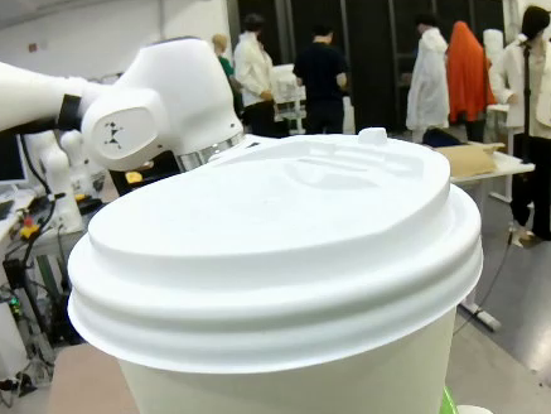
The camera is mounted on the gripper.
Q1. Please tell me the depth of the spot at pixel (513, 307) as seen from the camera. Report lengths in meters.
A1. Approximately 2.42 m.

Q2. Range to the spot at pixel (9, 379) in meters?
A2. 2.00 m from the camera.

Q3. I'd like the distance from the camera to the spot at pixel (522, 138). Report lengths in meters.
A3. The depth is 2.88 m.

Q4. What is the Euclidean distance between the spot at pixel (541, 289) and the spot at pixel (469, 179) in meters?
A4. I'd say 1.31 m.

